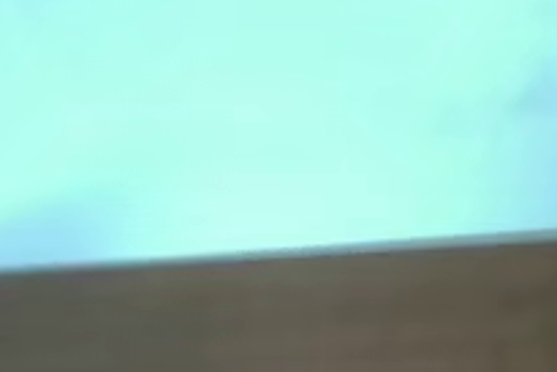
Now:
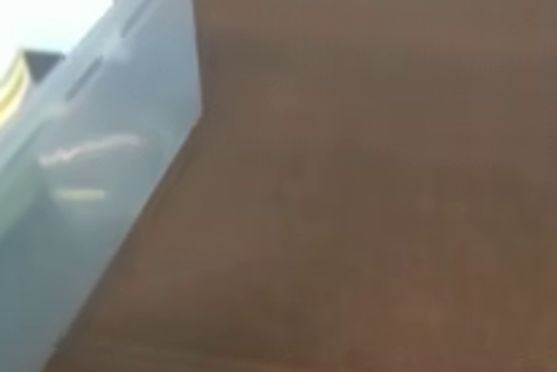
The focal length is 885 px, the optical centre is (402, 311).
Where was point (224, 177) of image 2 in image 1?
out of view
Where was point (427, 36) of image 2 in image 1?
out of view
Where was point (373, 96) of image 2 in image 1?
out of view
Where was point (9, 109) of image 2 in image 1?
out of view
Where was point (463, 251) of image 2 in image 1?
out of view
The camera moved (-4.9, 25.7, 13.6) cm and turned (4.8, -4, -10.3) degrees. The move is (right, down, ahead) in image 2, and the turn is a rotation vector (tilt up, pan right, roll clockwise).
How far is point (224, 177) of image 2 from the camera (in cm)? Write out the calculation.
In image 1: out of view, so can't triangulate
Depth: about 41.7 cm
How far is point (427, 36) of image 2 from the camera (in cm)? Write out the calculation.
In image 1: out of view, so can't triangulate
Depth: about 51.1 cm
